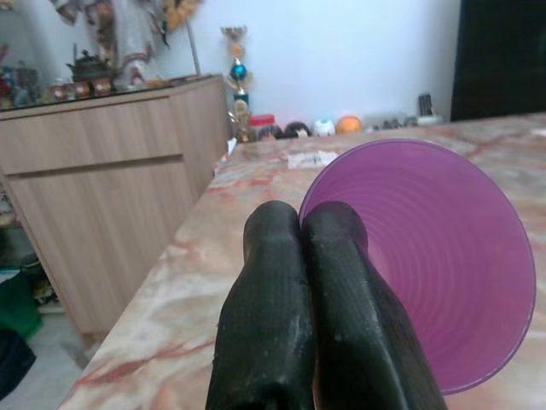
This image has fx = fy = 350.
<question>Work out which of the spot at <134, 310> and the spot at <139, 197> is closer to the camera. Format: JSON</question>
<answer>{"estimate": "spot at <134, 310>"}</answer>
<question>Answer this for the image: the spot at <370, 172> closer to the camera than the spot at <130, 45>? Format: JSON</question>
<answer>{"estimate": true}</answer>
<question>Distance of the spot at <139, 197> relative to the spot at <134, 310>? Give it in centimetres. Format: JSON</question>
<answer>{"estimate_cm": 69.8}</answer>
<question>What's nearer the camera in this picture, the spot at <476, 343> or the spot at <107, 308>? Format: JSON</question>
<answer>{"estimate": "spot at <476, 343>"}</answer>
